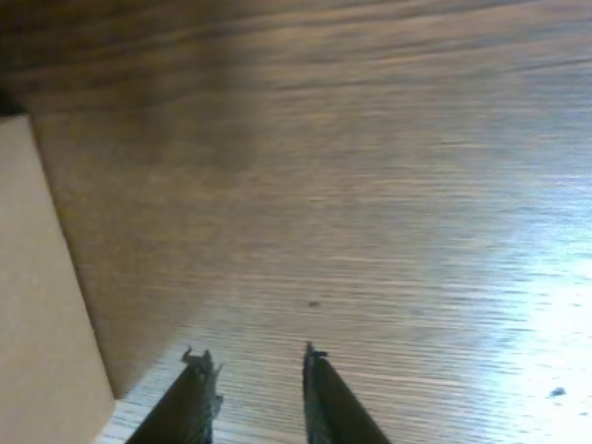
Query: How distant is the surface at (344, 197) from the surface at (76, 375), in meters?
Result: roughly 0.128m
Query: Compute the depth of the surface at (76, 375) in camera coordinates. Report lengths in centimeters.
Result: roughly 17.1cm
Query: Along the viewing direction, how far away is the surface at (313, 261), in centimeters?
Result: roughly 14.2cm
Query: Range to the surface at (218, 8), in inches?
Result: roughly 4.4in
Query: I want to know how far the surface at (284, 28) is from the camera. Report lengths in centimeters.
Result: roughly 11.1cm
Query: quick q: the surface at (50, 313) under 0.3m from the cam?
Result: yes
